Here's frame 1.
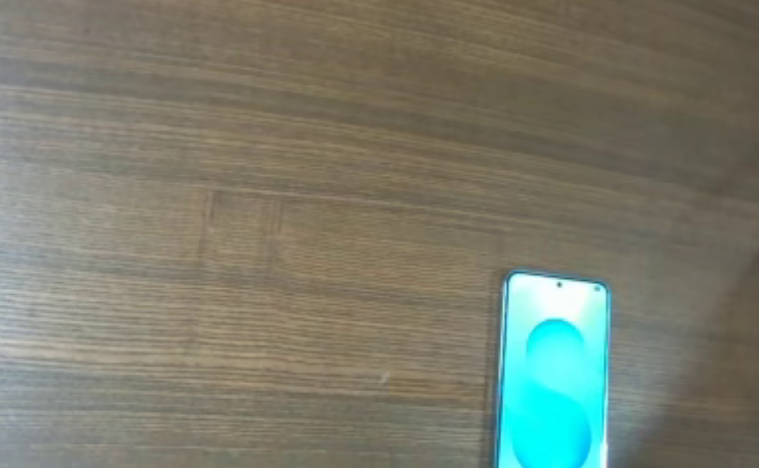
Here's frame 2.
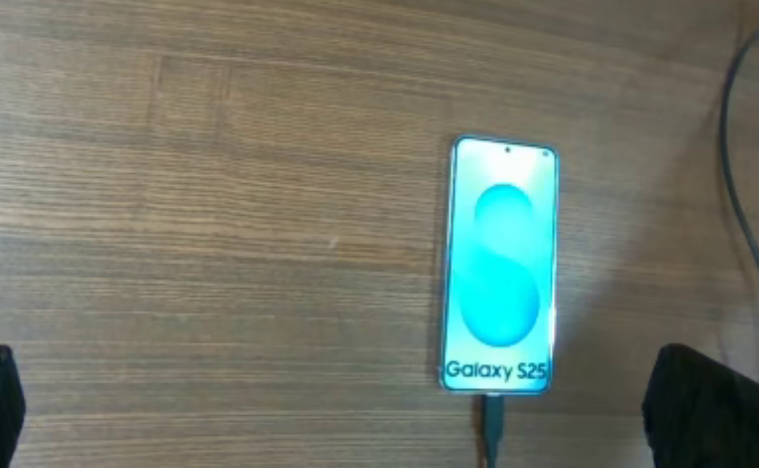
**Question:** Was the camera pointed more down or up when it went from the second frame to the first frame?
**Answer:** up

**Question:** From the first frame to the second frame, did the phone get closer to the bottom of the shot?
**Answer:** no

